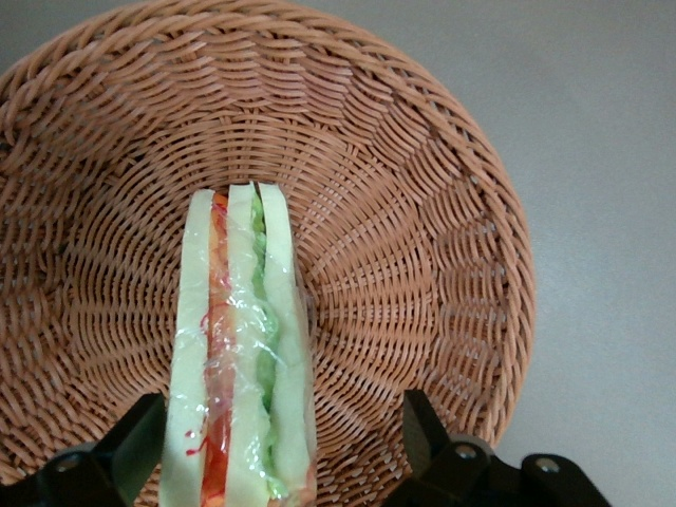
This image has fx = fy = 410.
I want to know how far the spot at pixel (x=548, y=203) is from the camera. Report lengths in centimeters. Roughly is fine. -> I'd say 24 cm.
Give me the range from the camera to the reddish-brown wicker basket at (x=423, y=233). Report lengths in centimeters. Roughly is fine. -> Roughly 23 cm.
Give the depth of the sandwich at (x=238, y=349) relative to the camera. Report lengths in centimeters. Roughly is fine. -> It's about 15 cm away.
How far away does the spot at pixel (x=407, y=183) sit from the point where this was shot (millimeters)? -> That's 224 mm.
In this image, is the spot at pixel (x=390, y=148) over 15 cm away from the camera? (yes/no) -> yes
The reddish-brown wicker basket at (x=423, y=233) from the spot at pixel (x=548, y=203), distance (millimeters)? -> Estimated: 82 mm.
